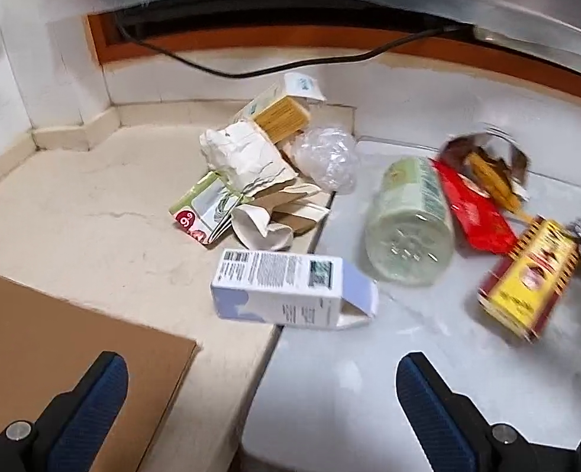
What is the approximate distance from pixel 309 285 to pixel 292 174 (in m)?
0.166

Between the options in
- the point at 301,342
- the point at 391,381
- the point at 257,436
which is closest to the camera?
the point at 257,436

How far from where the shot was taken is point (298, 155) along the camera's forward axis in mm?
365

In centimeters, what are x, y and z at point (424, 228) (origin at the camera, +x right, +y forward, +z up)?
(9.3, 24.1, 0.6)

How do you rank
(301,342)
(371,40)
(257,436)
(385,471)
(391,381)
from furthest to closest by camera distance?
1. (371,40)
2. (301,342)
3. (391,381)
4. (257,436)
5. (385,471)

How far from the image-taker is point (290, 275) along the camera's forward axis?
0.237 metres

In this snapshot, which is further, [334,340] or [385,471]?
[334,340]

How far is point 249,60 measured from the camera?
0.440 meters

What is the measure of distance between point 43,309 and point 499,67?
1.737ft

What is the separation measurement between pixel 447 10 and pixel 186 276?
1.111ft

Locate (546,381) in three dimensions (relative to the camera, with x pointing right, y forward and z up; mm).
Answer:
(187, 198, -99)

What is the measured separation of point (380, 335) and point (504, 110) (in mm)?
328

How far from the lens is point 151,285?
283mm

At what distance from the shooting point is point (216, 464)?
181mm

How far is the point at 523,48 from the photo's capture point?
0.966 feet

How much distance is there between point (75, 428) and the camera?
0.068 meters

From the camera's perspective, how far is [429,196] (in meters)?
0.253

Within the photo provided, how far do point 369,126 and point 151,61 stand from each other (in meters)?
0.332

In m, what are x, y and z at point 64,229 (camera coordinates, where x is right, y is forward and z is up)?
(-0.252, 0.352, 0.010)

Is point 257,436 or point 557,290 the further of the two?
point 557,290

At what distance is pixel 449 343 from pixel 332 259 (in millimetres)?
104

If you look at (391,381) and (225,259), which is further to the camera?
(225,259)

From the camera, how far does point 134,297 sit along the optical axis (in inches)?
10.72
